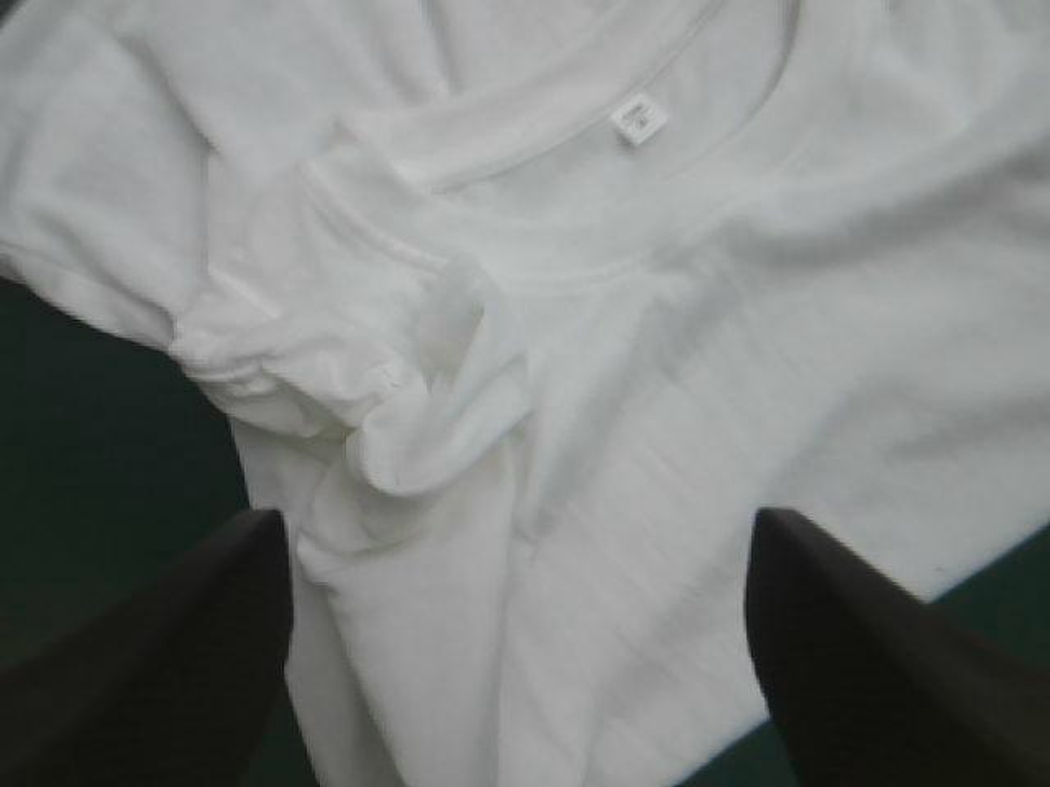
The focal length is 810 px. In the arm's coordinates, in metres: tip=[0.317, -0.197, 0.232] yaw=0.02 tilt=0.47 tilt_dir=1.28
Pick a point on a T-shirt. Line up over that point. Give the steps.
T-shirt: pixel (629, 291)
Where the gripper would land: (462, 496)
Offset right in the image ≈ 0.058 m
Offset up in the image ≈ 0.064 m
Image right, in the arm's axes = (cos(yaw), sin(yaw)) = (cos(0.02), sin(0.02)) = (1.000, 0.020)
Image up, in the arm's axes = (-sin(yaw), cos(yaw)) = (-0.020, 1.000)
Move = offset right * image right + offset up * image up = 0.058 * (1.000, 0.020) + 0.064 * (-0.020, 1.000) = (0.057, 0.065) m
Target = tip + move = (0.317, -0.197) + (0.057, 0.065) = (0.374, -0.132) m
Distance to move = sqrt(0.057^2 + 0.065^2) = 0.086 m
Lined up before moving (within 0.02 m)? 0.086 >= 0.02, so no
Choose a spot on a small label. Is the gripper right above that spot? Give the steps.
Small label: pixel (640, 115)
Where the gripper would land: (462, 496)
Offset right in the image ≈ 0.062 m
Offset up in the image ≈ 0.122 m
Image right, in the arm's axes = (cos(yaw), sin(yaw)) = (cos(0.02), sin(0.02)) = (1.000, 0.020)
Image up, in the arm's axes = (-sin(yaw), cos(yaw)) = (-0.020, 1.000)
Move = offset right * image right + offset up * image up = 0.062 * (1.000, 0.020) + 0.122 * (-0.020, 1.000) = (0.060, 0.123) m
Target = tip + move = (0.317, -0.197) + (0.060, 0.123) = (0.377, -0.074) m
Distance to move = sqrt(0.060^2 + 0.123^2) = 0.137 m
Lined up (within 0.02 m)? 0.137 >= 0.02, so no
